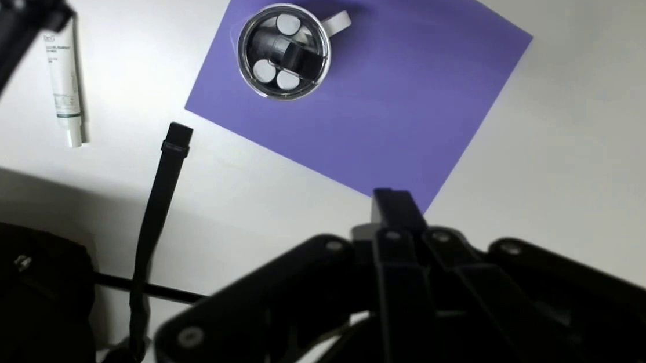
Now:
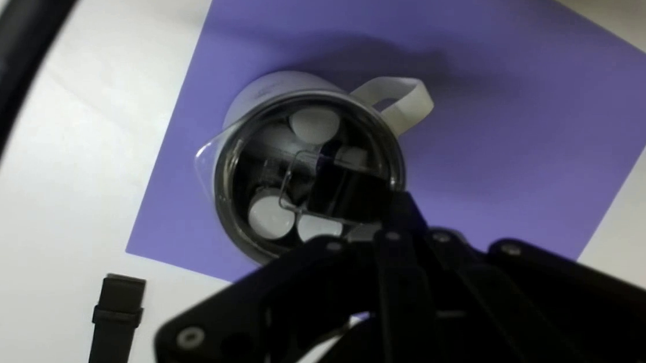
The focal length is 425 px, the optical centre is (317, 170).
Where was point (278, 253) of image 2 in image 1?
[265, 88]
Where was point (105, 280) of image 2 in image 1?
[171, 124]
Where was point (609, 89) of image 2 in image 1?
[480, 40]
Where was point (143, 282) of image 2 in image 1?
[191, 130]
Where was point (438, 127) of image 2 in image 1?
[371, 53]
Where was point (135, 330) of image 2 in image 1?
[184, 159]
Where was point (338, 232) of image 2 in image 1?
[296, 83]
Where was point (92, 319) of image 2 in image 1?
[161, 148]
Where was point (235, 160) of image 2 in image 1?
[247, 38]
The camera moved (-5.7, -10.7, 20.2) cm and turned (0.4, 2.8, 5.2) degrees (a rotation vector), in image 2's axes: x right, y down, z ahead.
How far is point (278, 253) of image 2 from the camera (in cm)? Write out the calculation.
Match in image 1: (265, 88)
Lens distortion: small
Corrected for the turn = (265, 88) rotated by (-0.4, -2.8, -5.2) degrees = (237, 96)
Disparity in y = 96 - 253 = -157 px
Pixels from centre = 96 - 170 = -74 px
Depth = (focal length * move down - pixels from centre * move ahead) / disparity = (425 * (-10.7) - (-74) * 20.2) / (-157) = (-4547.5 - (-1494.8)) / (-157) = -3052.7 / (-157) = 19.4 cm
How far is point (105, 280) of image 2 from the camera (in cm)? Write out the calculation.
Match in image 1: (171, 124)
Lens distortion: small
Corrected for the turn = (171, 124) rotated by (-0.4, -2.8, -5.2) degrees = (144, 141)
Disparity in y = 141 - 280 = -139 px
Pixels from centre = 141 - 170 = -29 px
Depth = (focal length * move down - pixels from centre * move ahead) / disparity = (425 * (-10.7) - (-29) * 20.2) / (-139) = (-4547.5 - (-585.8)) / (-139) = -3961.7 / (-139) = 28.5 cm
